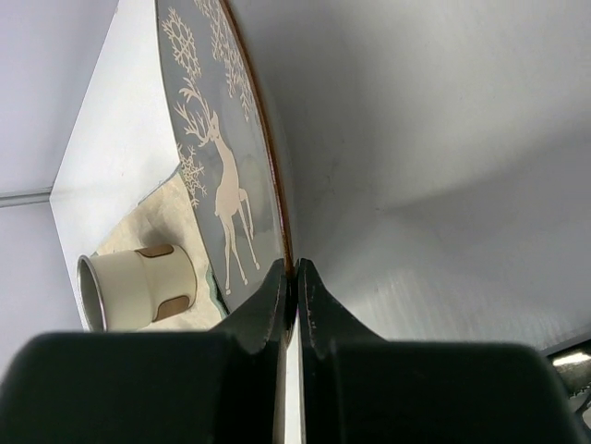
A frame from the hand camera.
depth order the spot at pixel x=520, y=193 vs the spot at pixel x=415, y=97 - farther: The spot at pixel x=415, y=97
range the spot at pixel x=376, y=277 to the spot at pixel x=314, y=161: 6.7 centimeters
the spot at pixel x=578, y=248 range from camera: 11.8 centimeters
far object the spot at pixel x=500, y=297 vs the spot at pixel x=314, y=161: The spot at pixel x=314, y=161
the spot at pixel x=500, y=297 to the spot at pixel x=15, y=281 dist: 104.1 centimeters
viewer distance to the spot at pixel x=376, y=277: 17.7 centimeters
